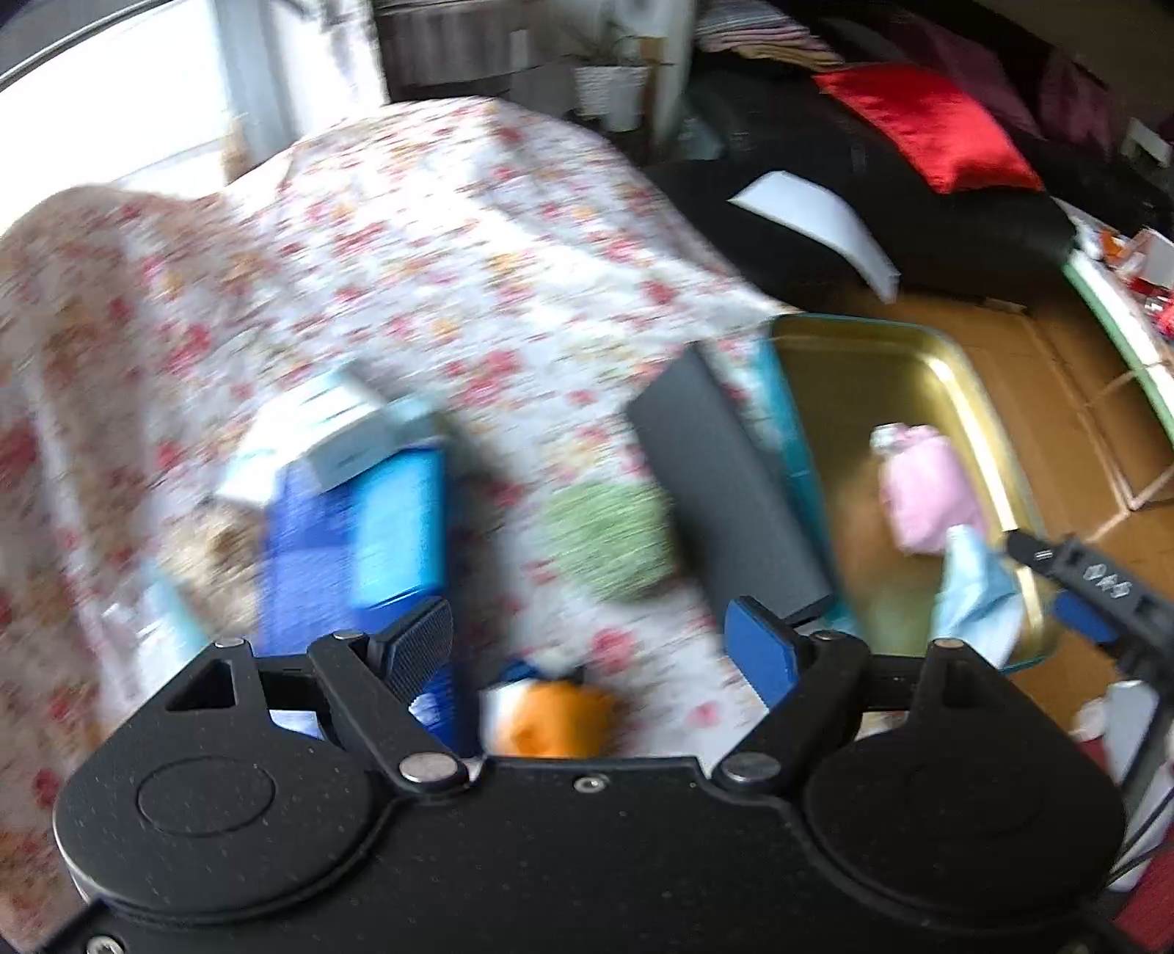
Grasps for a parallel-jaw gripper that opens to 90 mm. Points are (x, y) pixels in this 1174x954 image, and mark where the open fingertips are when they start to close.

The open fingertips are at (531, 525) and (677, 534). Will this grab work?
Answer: Yes

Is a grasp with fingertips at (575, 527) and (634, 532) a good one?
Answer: No

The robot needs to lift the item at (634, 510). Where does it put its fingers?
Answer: [[522, 538], [686, 565]]

